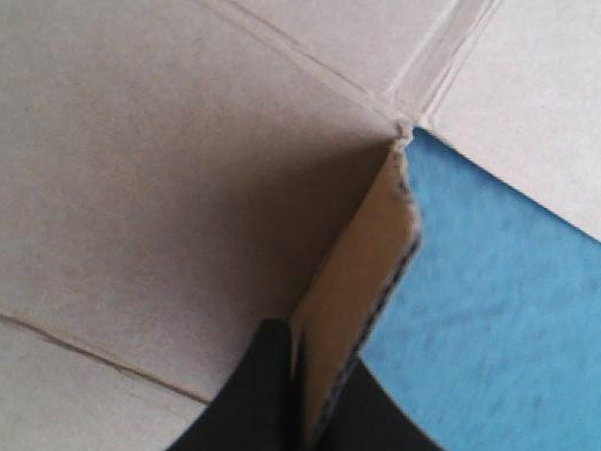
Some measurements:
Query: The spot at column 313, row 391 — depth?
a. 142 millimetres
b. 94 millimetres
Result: b. 94 millimetres
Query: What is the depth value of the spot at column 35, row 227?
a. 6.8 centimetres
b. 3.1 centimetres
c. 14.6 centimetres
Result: c. 14.6 centimetres
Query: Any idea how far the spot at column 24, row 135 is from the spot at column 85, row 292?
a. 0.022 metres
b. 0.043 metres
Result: b. 0.043 metres
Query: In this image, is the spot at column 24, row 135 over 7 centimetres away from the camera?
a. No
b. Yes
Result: b. Yes
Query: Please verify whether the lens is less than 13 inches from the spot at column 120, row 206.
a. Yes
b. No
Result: a. Yes
